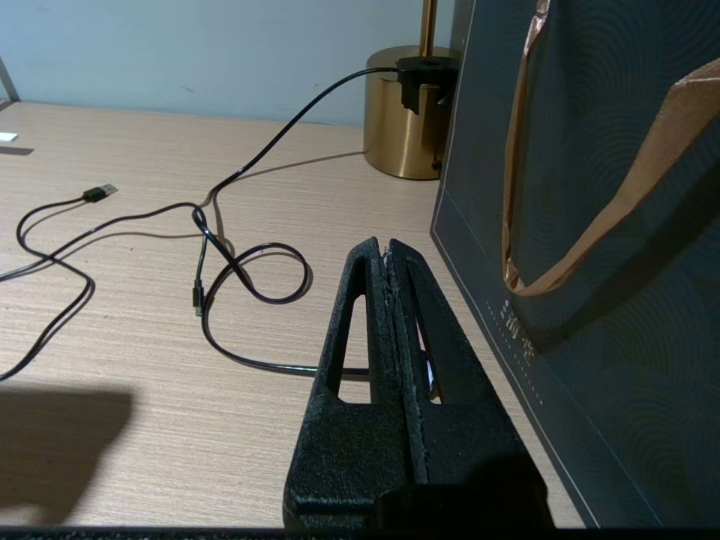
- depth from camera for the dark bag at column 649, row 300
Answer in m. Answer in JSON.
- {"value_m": 0.213}
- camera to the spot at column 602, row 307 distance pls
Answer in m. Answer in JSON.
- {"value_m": 0.244}
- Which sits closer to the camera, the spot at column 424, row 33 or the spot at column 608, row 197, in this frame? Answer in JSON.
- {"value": "spot at column 608, row 197"}
